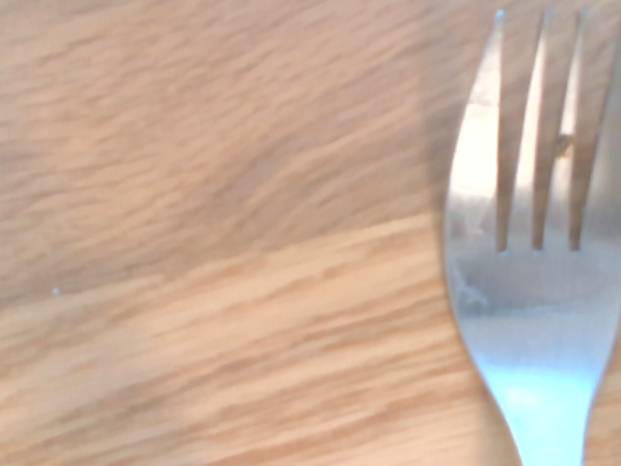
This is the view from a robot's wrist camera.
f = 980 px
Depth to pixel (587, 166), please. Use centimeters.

It's 15 cm away.

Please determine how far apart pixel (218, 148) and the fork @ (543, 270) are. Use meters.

0.05 m or so.

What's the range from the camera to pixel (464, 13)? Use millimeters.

Approximately 154 mm.

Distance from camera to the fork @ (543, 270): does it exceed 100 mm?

Yes.

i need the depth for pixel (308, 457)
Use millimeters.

Around 153 mm.

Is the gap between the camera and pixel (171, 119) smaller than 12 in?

Yes.

